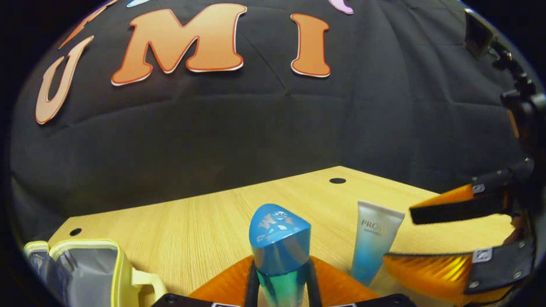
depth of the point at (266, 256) 9.5 cm or so.
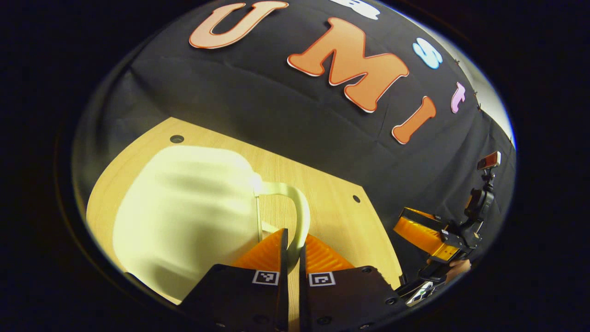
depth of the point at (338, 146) 63.1 cm or so.
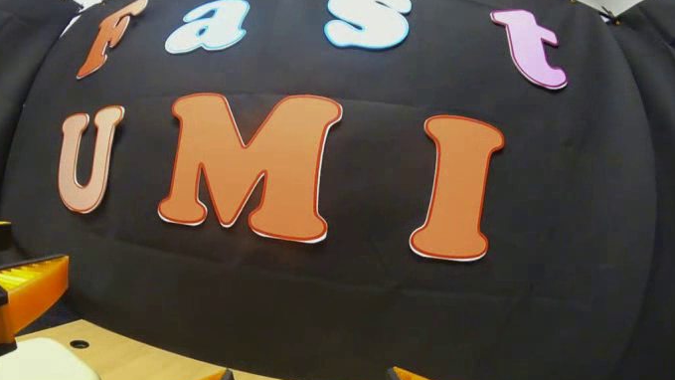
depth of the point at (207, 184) 61.5 cm or so.
